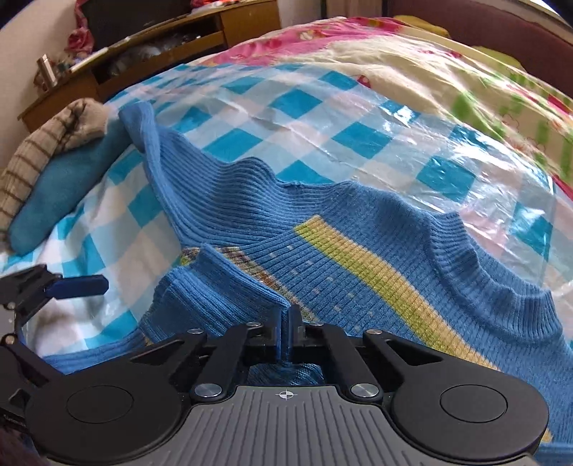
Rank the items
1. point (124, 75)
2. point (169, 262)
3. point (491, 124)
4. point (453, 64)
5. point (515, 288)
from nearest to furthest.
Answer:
point (515, 288), point (169, 262), point (491, 124), point (453, 64), point (124, 75)

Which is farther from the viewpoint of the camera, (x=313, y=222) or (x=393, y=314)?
(x=313, y=222)

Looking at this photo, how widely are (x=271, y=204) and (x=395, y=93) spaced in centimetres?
30.7

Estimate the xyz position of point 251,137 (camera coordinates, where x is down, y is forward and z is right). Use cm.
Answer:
(-13.6, 31.1, -4.5)

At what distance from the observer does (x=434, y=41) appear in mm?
616

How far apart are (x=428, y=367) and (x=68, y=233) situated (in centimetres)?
38.5

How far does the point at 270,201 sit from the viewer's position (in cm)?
23.2

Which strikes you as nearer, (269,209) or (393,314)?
(393,314)

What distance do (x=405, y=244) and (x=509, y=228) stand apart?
12.8cm

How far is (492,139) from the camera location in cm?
27.8

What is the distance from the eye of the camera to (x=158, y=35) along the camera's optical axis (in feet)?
2.698

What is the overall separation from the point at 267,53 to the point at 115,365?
78.6 centimetres

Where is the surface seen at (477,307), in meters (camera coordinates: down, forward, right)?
(0.044, 0.157, 0.140)

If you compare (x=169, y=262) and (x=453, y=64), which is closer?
(x=169, y=262)

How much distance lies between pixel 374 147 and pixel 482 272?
7.47 inches

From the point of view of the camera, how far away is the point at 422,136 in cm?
29.2

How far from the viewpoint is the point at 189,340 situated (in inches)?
3.16

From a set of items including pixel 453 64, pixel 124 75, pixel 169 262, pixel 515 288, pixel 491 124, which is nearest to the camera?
pixel 515 288

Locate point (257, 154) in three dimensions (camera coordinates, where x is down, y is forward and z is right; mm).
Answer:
(-106, 291, -34)

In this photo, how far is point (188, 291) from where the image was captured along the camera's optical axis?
0.143m

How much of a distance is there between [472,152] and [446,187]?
0.303 ft

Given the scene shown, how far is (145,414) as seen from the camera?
4.4cm

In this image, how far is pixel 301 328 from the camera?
0.342 ft
